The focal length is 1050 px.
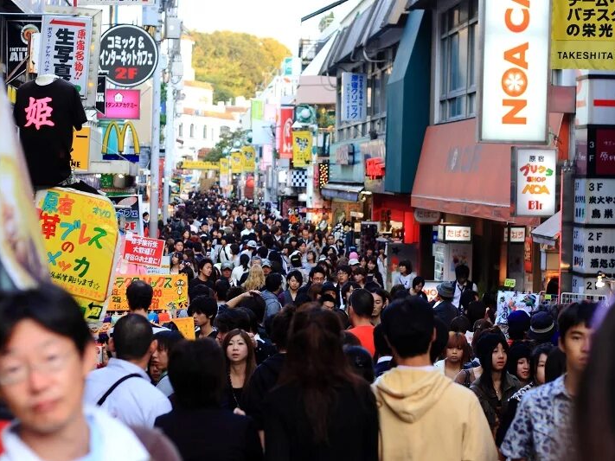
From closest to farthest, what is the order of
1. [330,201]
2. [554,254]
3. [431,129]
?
[554,254], [431,129], [330,201]

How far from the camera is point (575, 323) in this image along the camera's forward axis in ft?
15.8

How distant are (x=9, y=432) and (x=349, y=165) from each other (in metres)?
33.7

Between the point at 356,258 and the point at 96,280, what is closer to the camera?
the point at 96,280

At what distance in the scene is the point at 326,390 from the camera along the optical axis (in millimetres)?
4714

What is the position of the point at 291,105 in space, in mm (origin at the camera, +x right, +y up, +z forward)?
(-947, 7585, 63822)

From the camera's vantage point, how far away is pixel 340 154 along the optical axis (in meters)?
37.4

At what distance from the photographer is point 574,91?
15851mm

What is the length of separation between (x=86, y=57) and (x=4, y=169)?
12.7 m

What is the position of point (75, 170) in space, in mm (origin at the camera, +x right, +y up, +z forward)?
(-4095, 1055, 18548)

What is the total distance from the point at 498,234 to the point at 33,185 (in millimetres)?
17470

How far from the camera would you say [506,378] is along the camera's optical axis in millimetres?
7856

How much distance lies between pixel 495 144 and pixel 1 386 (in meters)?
17.0

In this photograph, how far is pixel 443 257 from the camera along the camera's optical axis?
75.2ft

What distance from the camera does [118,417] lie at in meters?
5.31

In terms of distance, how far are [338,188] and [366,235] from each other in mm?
5592

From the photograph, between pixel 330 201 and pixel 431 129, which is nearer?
pixel 431 129

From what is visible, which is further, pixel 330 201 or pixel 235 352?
pixel 330 201

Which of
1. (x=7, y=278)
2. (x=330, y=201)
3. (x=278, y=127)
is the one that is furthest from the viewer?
(x=278, y=127)

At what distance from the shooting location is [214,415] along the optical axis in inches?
185

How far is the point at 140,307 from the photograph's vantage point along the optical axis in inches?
341

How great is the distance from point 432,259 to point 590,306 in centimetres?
2377

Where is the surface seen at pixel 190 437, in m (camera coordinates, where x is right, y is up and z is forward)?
(-0.51, -0.91, 4.63)
